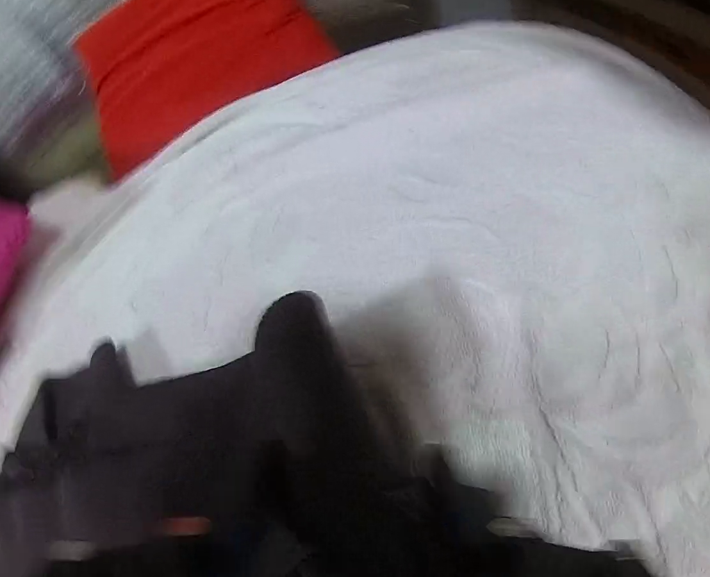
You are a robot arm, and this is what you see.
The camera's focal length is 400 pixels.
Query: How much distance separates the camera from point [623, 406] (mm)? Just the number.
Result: 108
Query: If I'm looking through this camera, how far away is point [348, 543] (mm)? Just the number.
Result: 72
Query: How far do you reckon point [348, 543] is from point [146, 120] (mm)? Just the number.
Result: 591
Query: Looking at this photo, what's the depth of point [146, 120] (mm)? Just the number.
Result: 480
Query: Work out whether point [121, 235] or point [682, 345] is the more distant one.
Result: point [121, 235]
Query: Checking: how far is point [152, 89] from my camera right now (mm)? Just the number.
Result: 476
